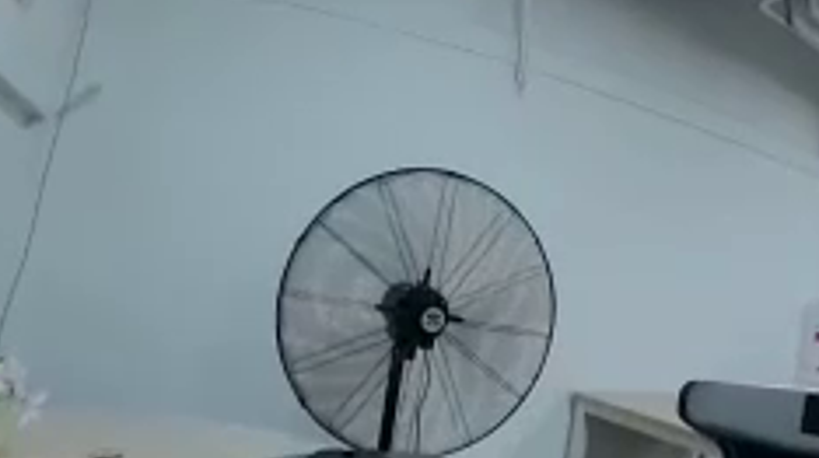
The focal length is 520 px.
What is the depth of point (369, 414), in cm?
135.3
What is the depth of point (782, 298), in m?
2.498
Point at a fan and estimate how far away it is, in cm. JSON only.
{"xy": [414, 295], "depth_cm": 136.8}
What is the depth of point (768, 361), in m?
2.424
